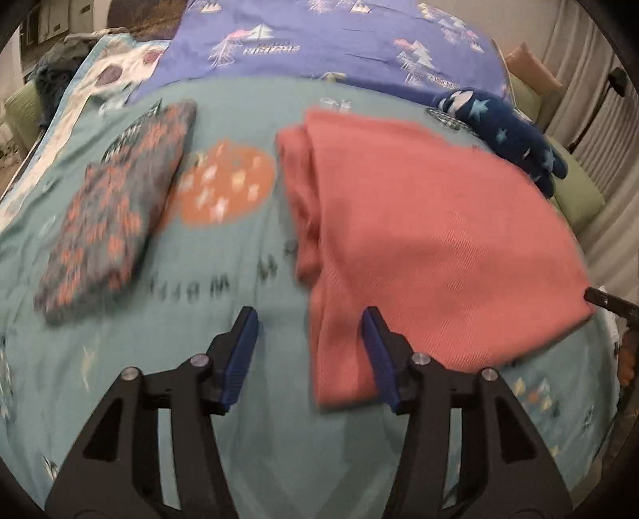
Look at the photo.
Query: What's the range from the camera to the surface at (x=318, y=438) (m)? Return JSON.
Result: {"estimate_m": 0.087}
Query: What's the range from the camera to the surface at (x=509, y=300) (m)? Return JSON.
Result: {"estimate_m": 0.126}
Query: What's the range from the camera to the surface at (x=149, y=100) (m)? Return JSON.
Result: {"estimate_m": 0.351}
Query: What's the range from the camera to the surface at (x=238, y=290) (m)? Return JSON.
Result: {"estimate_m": 0.127}
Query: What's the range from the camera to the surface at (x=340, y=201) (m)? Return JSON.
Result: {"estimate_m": 0.142}
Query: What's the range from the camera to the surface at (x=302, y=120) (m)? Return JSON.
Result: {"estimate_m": 0.239}
